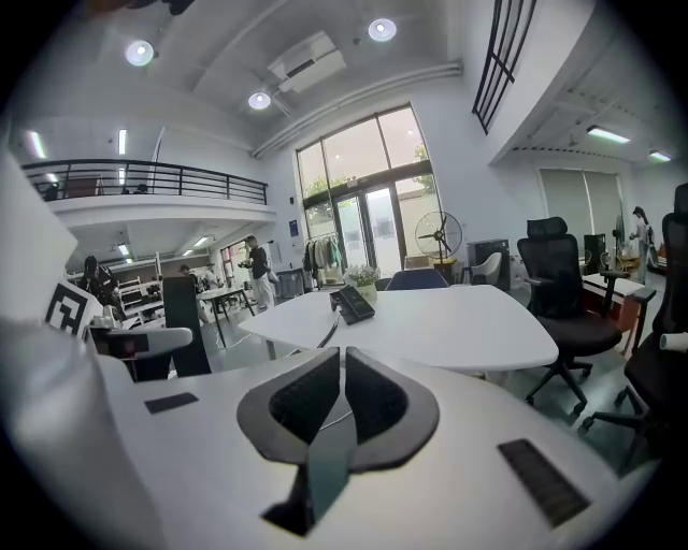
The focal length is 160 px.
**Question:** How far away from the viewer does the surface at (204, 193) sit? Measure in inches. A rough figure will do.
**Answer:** 126 inches.

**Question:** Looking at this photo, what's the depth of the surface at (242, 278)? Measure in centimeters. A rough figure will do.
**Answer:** 622 centimeters.

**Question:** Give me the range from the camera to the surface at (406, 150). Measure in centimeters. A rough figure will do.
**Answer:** 312 centimeters.

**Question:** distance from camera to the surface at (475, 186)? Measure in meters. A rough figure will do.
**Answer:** 2.46 meters.

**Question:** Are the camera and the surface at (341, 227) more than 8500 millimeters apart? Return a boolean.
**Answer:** False

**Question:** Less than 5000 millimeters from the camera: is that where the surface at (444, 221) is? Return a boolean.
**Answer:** True

